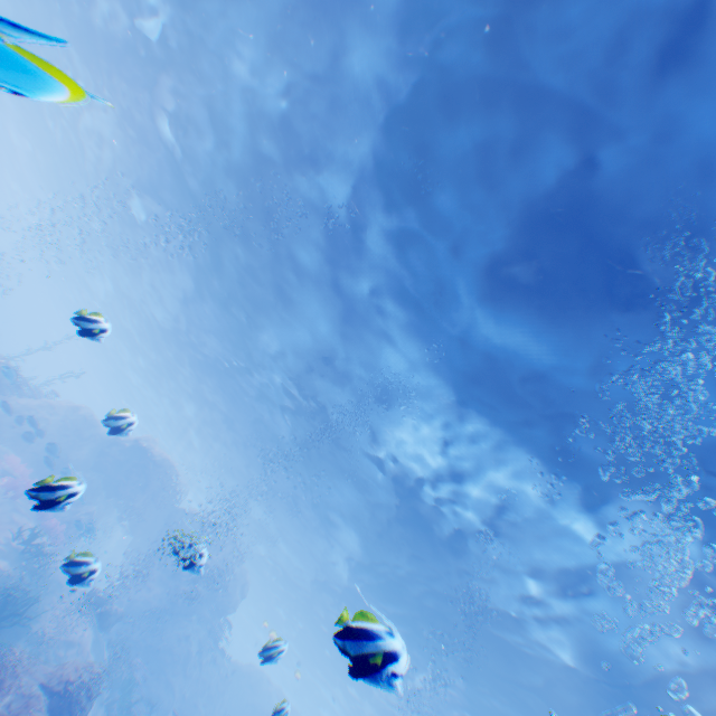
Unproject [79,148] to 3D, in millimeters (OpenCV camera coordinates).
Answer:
(-18977, -14319, 24438)

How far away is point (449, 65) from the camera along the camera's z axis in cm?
807

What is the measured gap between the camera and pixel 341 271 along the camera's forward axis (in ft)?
41.7

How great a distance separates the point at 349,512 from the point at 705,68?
1961 centimetres

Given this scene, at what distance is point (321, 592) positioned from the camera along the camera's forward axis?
26.8 meters

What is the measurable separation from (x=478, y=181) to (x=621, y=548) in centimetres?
1048

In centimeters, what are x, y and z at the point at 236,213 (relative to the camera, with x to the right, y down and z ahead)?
(-526, -628, 1551)

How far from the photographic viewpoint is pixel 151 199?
66.7 ft

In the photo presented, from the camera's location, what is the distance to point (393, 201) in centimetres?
1032

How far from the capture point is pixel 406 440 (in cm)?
1391

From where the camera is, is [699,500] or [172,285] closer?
[699,500]

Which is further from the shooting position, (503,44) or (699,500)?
(699,500)

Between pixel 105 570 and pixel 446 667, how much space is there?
29587mm

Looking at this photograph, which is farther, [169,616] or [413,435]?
[169,616]

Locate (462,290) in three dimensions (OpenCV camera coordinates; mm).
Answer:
(2910, -1883, 9961)

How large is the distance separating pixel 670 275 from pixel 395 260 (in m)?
6.55

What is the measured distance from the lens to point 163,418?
38.2 metres

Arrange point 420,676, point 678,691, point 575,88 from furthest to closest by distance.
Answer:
point 420,676 → point 678,691 → point 575,88

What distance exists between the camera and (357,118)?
10047mm

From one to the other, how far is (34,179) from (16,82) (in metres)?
50.0

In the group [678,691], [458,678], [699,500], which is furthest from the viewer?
[458,678]

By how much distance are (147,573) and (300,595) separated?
13.1 m

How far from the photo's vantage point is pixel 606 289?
7742 millimetres
